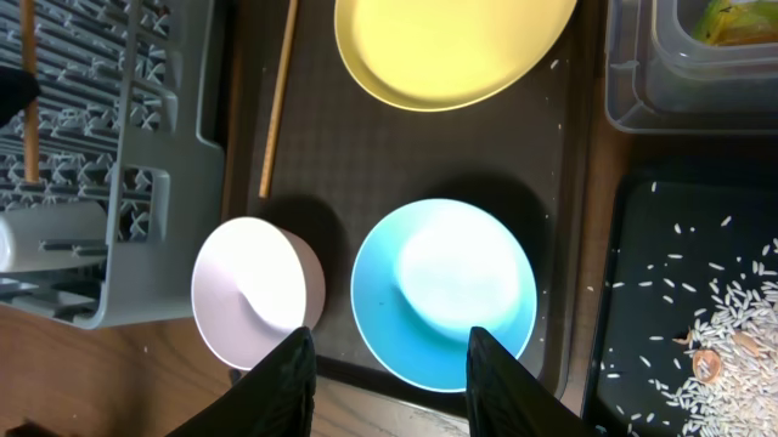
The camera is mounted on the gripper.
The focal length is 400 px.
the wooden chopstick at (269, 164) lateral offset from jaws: left 108mm
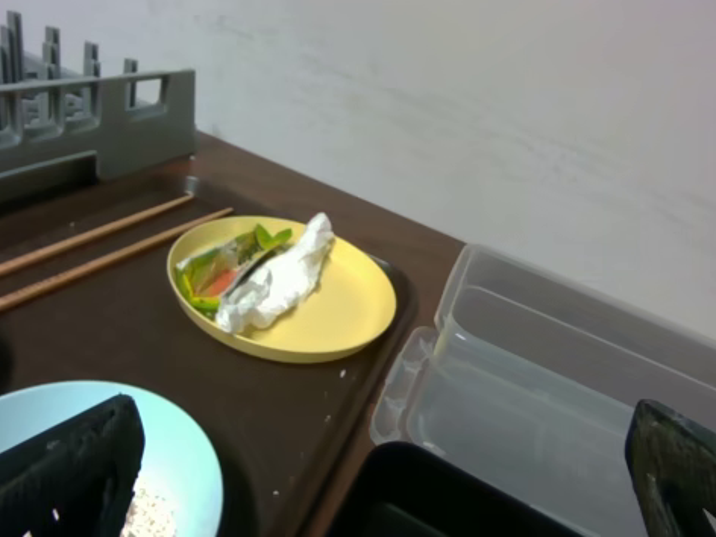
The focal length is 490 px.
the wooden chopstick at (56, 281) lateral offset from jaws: left 224mm
